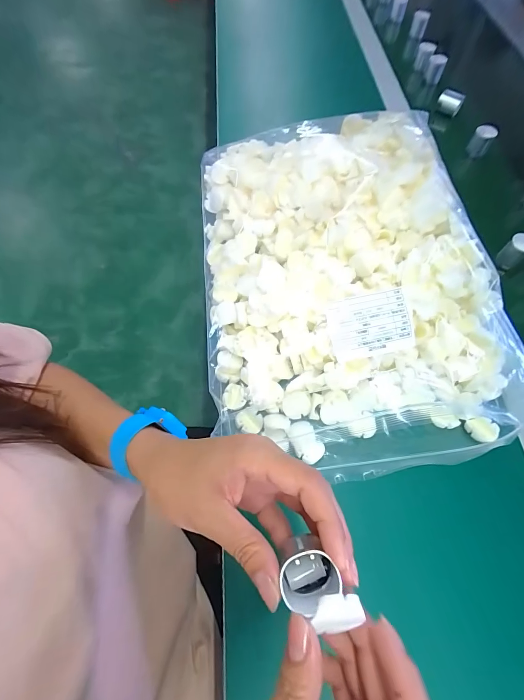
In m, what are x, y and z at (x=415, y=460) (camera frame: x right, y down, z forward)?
(0.142, 0.102, 0.310)

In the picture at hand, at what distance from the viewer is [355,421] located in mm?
329

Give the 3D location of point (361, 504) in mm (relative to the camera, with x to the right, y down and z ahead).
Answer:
(132, 204, 444)

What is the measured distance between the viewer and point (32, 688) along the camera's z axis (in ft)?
0.52

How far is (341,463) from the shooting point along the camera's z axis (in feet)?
1.03

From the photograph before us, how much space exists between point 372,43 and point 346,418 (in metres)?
1.35

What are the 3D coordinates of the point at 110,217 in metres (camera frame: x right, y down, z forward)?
(-0.722, -0.628, 1.595)

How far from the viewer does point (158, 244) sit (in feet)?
4.99

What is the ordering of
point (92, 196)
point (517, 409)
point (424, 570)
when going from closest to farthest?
point (517, 409)
point (424, 570)
point (92, 196)

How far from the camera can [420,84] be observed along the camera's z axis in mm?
647

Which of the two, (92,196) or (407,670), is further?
(92,196)

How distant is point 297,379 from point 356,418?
0.230 ft

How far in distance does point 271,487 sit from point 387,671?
98 mm

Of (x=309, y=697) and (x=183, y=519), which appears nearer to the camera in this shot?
(x=309, y=697)

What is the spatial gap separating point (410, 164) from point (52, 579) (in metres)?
0.47

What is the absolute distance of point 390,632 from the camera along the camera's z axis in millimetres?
152

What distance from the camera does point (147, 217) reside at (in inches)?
62.20

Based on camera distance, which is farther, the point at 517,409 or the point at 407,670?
the point at 517,409

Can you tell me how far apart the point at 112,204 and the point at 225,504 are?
1807 millimetres

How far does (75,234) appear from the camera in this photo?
62.83 inches

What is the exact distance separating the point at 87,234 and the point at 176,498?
1.69 metres

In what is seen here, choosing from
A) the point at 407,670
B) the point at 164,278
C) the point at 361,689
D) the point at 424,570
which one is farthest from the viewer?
the point at 164,278

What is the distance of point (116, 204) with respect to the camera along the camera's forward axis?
164.1cm
